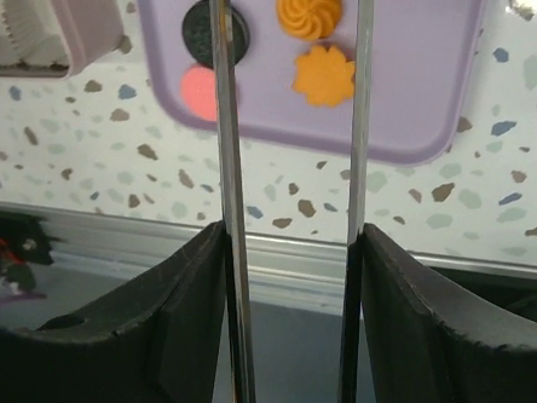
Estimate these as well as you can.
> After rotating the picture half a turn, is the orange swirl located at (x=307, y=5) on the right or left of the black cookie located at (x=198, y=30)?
left
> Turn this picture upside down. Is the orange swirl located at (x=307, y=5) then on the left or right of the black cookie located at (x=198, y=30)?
left
